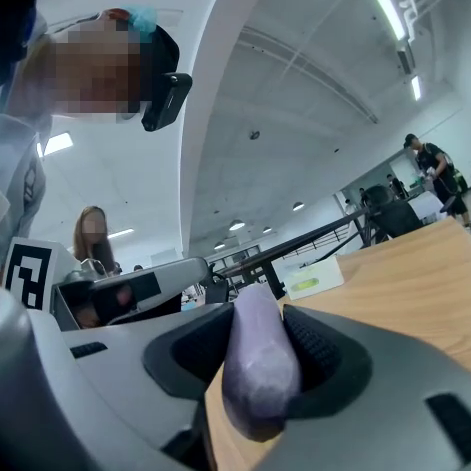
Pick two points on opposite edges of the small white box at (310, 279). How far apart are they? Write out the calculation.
Physical span ≈ 23.7 cm
Edge pixels: (287, 289), (340, 269)
Span in the image = √((340 - 287)² + (289 - 269)²) = 57 px
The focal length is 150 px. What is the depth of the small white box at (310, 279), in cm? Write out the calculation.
Distance = focal length · physical span / span in the image = 150 · 23.7 / 57 = 62.4 cm
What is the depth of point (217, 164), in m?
3.605
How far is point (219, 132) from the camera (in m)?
2.706
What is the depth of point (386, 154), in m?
3.646
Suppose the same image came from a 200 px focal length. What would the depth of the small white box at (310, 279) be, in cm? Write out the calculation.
Distance = focal length · physical span / span in the image = 200 · 23.7 / 57 = 83.2 cm
